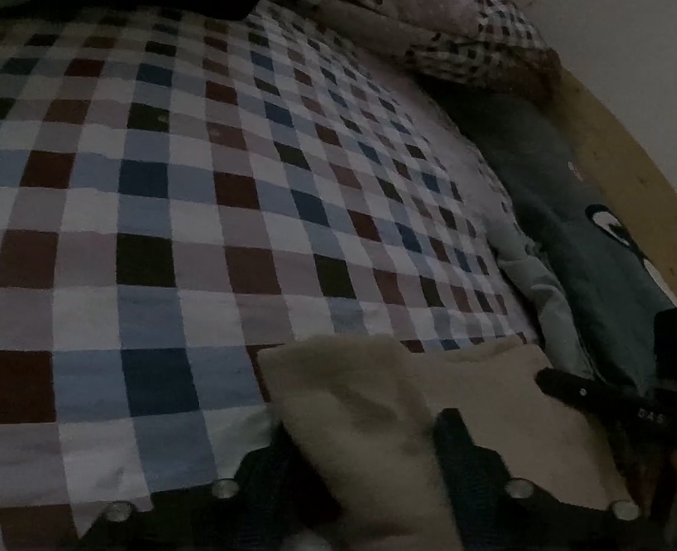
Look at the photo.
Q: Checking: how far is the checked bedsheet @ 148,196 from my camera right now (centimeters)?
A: about 15.1 cm
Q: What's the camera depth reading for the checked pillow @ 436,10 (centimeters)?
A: about 58.1 cm
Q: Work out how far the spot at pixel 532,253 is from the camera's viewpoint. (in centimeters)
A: about 39.8 cm
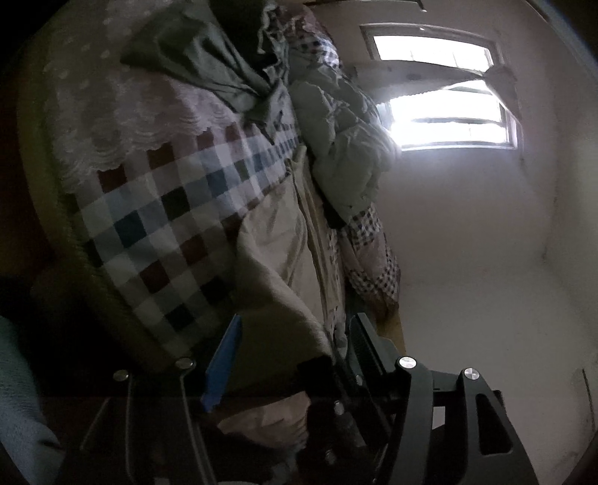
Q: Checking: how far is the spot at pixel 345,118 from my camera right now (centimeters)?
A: about 72.4 cm
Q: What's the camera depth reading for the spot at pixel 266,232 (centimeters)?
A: about 28.2 cm
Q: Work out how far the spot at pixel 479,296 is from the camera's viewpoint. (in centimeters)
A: about 148.3 cm
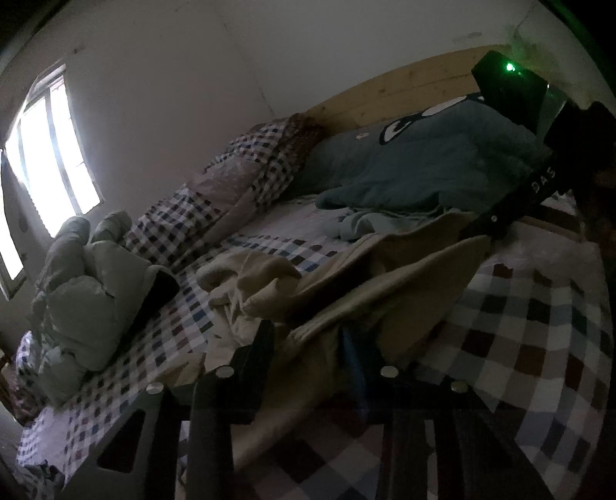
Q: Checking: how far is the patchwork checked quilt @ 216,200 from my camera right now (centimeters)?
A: about 76.5 cm
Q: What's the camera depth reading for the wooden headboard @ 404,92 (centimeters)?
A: about 65.6 cm
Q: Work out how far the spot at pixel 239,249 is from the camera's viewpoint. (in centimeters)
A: about 63.2 cm
